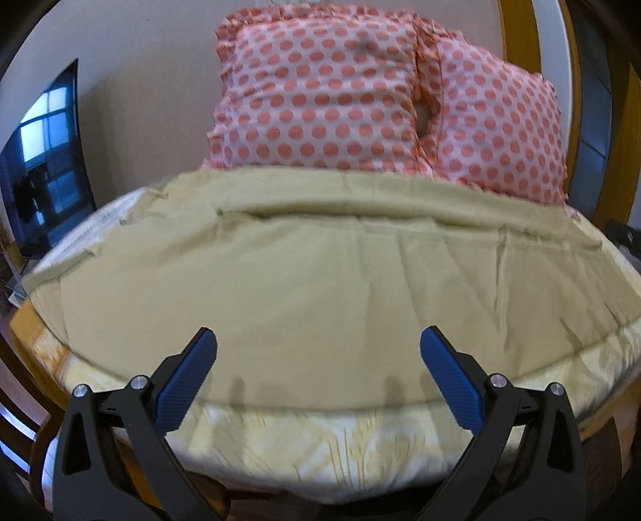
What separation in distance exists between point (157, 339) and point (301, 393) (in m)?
0.117

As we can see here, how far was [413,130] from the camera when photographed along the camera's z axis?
1.463 feet

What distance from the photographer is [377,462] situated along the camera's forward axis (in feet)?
0.318

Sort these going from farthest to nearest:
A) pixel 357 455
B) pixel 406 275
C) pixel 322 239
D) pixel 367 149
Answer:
1. pixel 367 149
2. pixel 322 239
3. pixel 406 275
4. pixel 357 455

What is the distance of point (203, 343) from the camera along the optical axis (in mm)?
99

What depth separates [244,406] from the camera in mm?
123

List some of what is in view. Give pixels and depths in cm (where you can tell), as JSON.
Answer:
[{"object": "pale yellow mattress", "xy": [321, 453], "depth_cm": 10.2}, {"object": "dark screen", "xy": [44, 160]}]

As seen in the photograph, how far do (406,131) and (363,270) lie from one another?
1.264 ft

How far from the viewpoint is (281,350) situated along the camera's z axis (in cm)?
15.5

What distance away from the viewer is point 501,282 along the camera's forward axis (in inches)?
8.09

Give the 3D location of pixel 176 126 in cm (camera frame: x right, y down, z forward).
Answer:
(-41.1, -40.0, 54.6)

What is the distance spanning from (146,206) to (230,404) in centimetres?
39.4

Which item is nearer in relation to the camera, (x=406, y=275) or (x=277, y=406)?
(x=277, y=406)

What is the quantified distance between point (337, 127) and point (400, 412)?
0.469 meters

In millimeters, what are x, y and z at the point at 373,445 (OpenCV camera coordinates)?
(30, 98, 105)

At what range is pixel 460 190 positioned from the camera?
1.134 feet

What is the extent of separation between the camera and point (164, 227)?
27.4cm

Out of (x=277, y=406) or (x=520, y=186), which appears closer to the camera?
(x=277, y=406)
